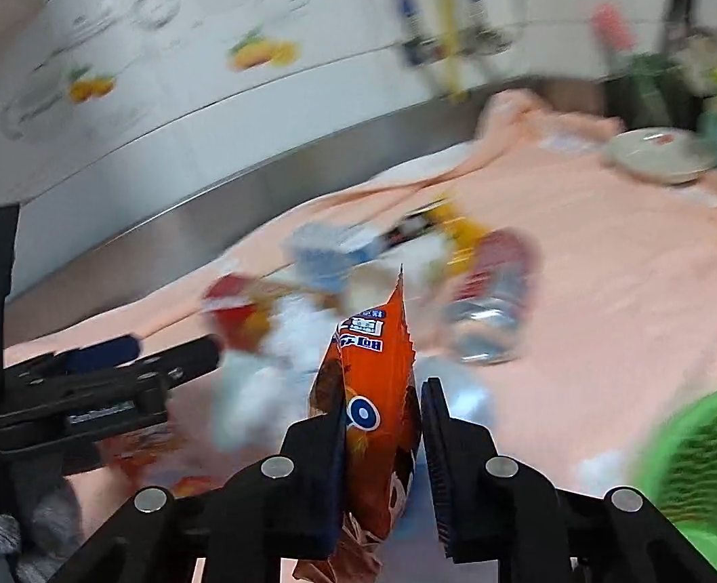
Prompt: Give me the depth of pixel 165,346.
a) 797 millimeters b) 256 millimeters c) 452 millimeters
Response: c

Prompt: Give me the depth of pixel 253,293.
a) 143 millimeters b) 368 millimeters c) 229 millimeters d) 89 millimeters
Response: b

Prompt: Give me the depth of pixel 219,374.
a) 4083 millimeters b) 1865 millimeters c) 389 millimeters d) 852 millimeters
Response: c

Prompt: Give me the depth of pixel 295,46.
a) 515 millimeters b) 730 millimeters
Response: a

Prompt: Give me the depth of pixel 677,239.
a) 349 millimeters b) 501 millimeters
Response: a

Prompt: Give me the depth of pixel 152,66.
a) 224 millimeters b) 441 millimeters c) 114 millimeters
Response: b

